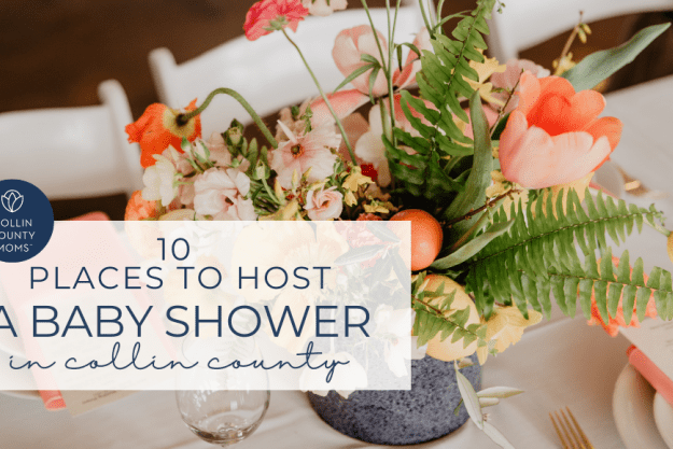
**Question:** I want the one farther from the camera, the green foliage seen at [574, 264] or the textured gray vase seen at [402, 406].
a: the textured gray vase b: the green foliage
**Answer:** a

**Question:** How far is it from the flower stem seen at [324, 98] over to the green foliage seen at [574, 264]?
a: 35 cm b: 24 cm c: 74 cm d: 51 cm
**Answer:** b

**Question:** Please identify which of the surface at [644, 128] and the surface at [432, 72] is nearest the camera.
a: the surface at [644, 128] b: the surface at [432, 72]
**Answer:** b

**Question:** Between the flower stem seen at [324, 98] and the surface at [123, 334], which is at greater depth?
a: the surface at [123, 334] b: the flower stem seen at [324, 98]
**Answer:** a

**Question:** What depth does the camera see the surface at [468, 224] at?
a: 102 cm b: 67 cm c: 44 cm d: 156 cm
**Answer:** b

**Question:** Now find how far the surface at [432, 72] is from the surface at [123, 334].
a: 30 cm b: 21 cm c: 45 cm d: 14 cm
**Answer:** c

